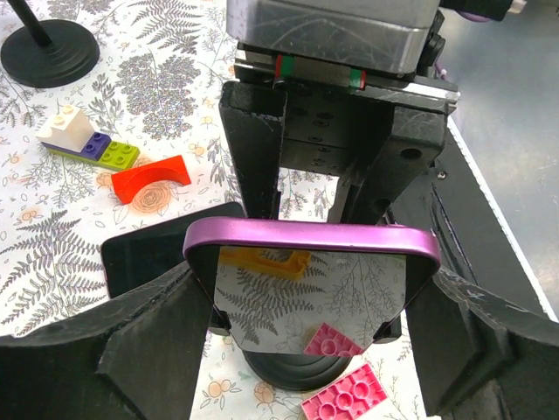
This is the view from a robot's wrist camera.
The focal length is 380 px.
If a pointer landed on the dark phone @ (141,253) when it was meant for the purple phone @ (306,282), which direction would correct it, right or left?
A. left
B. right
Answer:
B.
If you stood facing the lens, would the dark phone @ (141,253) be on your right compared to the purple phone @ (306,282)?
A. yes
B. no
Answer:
A.
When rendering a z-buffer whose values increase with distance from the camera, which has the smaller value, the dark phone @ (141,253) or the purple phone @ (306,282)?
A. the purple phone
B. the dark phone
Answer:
A.
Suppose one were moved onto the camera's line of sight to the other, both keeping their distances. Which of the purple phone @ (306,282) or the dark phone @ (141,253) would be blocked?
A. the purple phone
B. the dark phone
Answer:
B.
